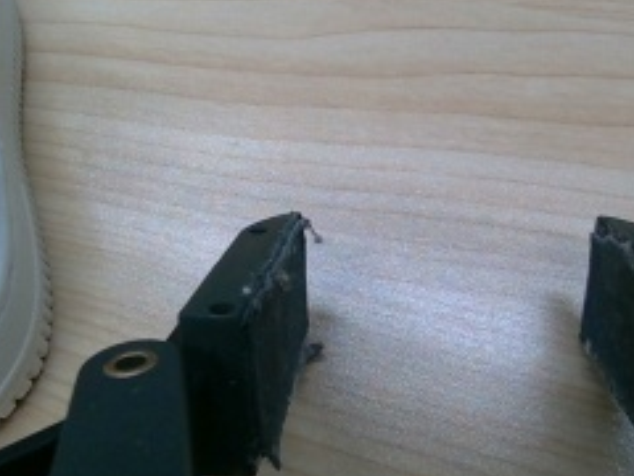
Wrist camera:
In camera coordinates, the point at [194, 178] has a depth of 13.1 centimeters.
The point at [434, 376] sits 10.3 centimeters from the camera.
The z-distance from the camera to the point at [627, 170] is 11.9 centimeters.
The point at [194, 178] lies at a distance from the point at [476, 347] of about 7.1 centimeters.
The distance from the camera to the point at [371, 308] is 11.1 centimeters.
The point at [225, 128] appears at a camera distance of 13.7 centimeters.
